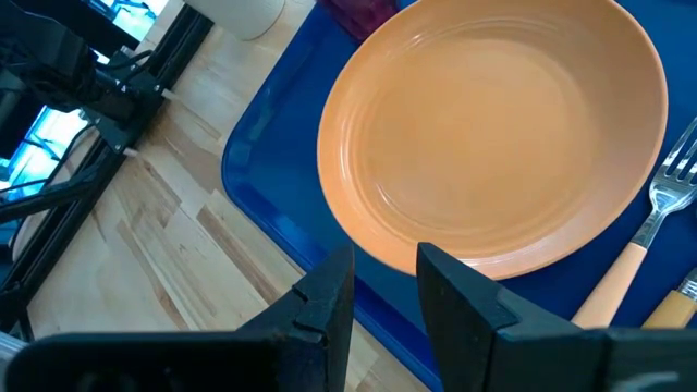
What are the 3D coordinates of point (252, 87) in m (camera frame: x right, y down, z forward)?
(-0.135, -0.142, 0.461)

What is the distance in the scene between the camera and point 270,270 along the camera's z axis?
0.359 meters

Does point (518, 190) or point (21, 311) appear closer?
point (518, 190)

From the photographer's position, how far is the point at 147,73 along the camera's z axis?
0.539 metres

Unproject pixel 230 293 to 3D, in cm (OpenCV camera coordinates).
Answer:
(-13.2, 10.3, 37.4)

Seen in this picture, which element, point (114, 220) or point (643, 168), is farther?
point (114, 220)

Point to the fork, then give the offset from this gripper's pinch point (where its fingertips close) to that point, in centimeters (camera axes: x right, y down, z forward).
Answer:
(653, 201), offset (18.1, -1.5, 11.4)

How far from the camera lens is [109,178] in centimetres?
55.0

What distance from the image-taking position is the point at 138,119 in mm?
527

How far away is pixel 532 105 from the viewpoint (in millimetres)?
276

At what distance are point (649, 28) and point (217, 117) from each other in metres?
0.459

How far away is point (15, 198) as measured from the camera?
492 millimetres

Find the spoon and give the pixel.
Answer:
(670, 310)

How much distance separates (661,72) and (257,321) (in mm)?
271

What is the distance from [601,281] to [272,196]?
30.1 cm

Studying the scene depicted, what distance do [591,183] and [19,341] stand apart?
2.464ft

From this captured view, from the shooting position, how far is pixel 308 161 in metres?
0.379

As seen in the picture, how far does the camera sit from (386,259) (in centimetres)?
26.3

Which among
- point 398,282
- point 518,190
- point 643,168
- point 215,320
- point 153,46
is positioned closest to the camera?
point 643,168
